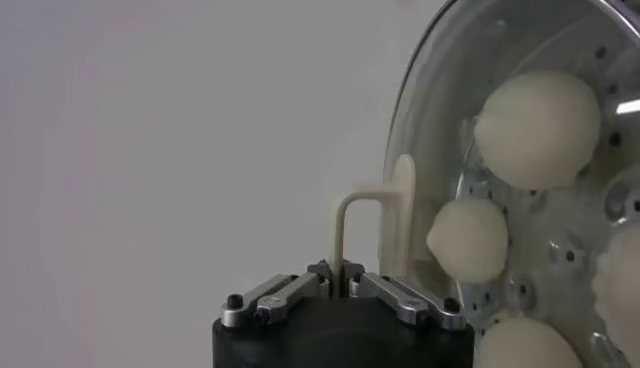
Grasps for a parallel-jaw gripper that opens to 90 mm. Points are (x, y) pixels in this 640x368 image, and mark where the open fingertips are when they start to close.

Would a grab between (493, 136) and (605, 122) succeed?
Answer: Yes

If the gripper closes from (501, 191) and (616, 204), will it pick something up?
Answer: No

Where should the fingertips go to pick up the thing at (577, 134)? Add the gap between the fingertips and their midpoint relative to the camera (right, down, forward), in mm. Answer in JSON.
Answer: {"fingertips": [[512, 194], [563, 63]], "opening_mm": 88, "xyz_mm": [140, -33, 214]}

